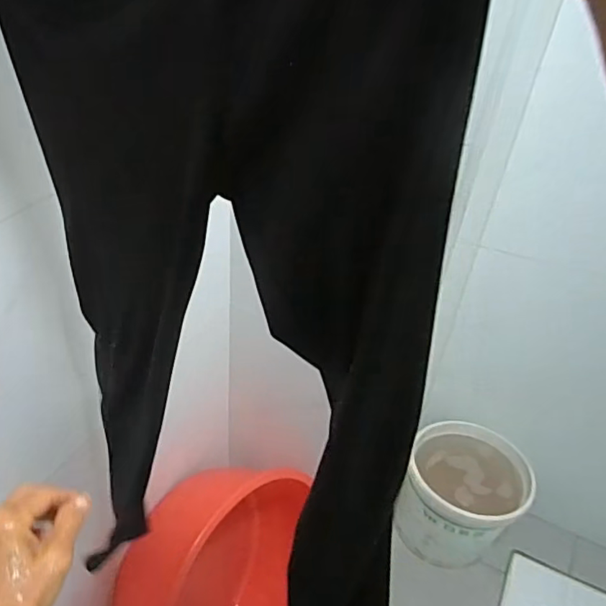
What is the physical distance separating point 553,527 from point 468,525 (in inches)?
19.69

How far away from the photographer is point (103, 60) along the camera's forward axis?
388mm

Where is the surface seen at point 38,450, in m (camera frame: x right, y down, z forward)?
(-0.371, 0.208, 0.704)

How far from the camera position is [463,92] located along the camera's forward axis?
0.953ft

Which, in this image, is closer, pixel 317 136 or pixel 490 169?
pixel 317 136

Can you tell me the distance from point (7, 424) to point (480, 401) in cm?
156.4

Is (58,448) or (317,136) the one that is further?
(58,448)

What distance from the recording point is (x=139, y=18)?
35.1cm

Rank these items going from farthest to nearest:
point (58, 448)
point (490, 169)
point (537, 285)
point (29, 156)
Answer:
point (537, 285) → point (490, 169) → point (58, 448) → point (29, 156)

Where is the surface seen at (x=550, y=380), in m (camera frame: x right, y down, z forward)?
(0.684, 0.229, 1.711)

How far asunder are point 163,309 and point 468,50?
313 mm

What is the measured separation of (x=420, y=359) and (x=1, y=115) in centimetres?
46.1

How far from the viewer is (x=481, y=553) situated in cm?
159.9

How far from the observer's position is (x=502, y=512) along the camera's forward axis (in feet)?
4.64

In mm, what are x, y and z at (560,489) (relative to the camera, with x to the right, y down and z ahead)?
(733, 554, 1738)

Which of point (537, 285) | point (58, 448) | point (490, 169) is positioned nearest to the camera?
point (58, 448)

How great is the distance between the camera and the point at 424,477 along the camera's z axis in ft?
4.97

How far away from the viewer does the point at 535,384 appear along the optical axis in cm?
175.2

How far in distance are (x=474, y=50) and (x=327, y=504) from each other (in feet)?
1.03

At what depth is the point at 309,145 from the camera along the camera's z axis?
0.33 metres

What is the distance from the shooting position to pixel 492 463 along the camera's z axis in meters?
1.56

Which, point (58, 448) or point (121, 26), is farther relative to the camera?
point (58, 448)

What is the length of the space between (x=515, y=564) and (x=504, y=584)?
0.08 m
